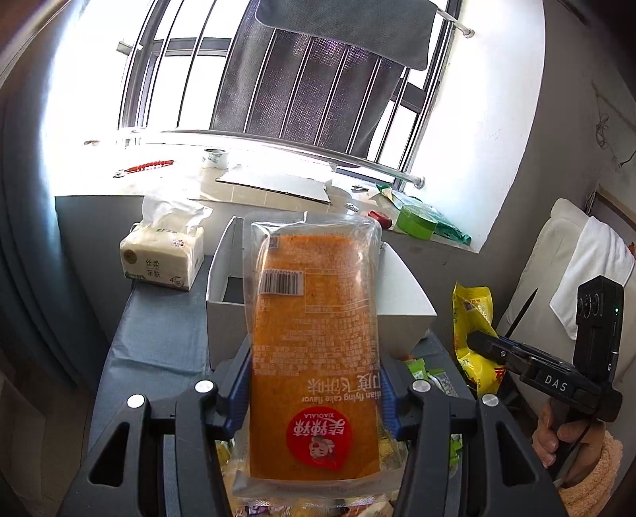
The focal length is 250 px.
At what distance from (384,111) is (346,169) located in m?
0.293

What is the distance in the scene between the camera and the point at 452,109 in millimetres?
705

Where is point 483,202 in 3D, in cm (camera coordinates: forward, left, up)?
(62.9, -55.5, 23.6)

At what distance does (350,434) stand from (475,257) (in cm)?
76.9

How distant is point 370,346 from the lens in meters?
0.097

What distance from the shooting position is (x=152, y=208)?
1.114 ft

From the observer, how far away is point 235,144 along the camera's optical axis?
72.1cm

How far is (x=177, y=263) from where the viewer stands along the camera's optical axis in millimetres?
338

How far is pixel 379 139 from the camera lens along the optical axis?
81.9cm

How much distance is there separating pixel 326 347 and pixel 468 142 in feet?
3.118

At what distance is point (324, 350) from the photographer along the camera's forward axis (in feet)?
0.314

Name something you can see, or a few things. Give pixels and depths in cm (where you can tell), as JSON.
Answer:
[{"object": "orange flat-cake packet", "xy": [318, 318], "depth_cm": 10.3}, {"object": "tissue pack", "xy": [163, 259], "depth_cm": 33.0}, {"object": "white box", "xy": [223, 278]}, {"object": "yellow pouch", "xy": [473, 318]}]

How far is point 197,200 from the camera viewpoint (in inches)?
15.84

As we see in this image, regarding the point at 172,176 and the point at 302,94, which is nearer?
the point at 172,176

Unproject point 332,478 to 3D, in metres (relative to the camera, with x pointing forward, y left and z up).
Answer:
(0.072, -0.008, -0.081)

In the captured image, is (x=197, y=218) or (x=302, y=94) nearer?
(x=197, y=218)

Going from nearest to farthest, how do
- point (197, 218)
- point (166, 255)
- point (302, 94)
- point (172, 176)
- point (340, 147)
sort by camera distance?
point (166, 255)
point (197, 218)
point (172, 176)
point (302, 94)
point (340, 147)

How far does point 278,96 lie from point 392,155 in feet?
1.736
